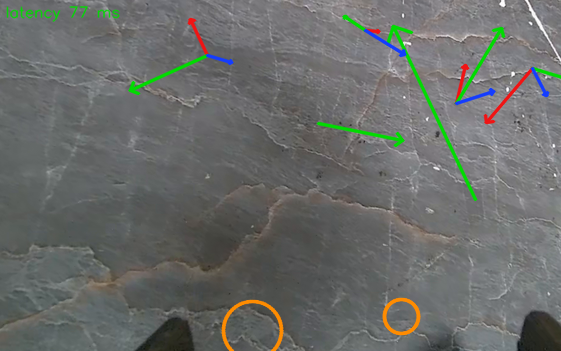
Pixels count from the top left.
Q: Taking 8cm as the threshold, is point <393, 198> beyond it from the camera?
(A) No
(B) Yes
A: (B)
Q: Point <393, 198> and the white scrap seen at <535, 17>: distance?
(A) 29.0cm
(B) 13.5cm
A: (B)
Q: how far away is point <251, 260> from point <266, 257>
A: 0.6cm.
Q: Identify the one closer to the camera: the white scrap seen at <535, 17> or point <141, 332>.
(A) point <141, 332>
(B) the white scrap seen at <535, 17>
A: (A)
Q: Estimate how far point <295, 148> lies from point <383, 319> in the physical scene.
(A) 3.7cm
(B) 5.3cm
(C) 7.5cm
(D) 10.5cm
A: (C)
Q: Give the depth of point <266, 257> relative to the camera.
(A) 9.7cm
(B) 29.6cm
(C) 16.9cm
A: (C)
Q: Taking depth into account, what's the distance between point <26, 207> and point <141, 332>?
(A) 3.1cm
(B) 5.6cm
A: (B)
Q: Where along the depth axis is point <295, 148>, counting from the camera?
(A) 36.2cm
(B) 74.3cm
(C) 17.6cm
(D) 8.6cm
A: (C)
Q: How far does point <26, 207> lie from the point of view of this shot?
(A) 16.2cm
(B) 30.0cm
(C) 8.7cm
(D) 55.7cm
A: (A)
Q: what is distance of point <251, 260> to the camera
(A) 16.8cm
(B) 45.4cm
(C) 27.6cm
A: (A)
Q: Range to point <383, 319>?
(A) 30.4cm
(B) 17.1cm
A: (B)
